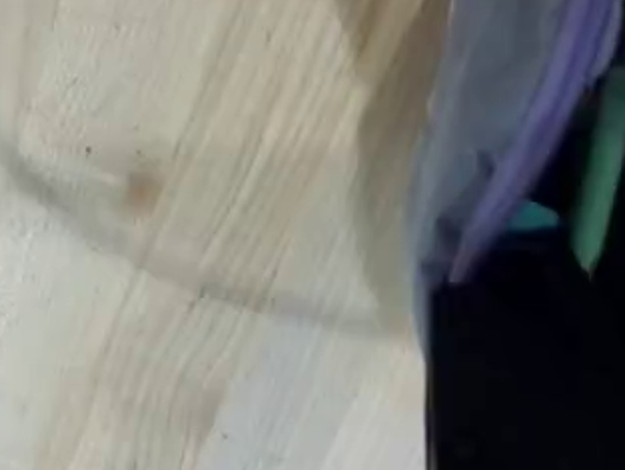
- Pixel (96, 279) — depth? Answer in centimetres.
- approx. 26.5 cm
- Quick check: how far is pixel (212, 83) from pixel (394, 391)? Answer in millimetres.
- approx. 133 mm
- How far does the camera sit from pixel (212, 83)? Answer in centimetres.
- approx. 23.7 cm
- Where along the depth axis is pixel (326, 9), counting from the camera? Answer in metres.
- approx. 0.226 m
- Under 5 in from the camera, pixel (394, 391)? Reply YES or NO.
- NO
